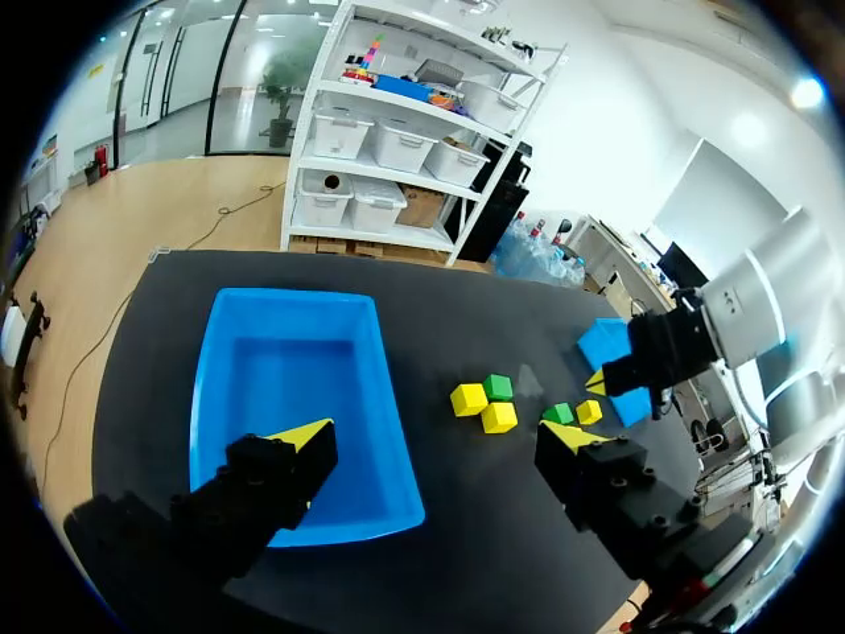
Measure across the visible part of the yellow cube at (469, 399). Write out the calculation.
Real span ≈ 3.9 cm
Edge pixels: (452, 402), (485, 397)
Span in the image = √((485 − 452)² + (402 − 397)²) = 33 px
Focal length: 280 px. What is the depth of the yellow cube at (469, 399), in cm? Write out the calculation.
Depth = focal length × real span ÷ span in the image = 280 × 3.9 ÷ 33 = 33.1 cm
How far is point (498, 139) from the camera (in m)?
1.24
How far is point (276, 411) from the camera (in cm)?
23.7
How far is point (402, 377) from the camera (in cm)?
33.1
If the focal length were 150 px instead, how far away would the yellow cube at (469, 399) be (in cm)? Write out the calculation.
Depth = focal length × real span ÷ span in the image = 150 × 3.9 ÷ 33 = 17.7 cm
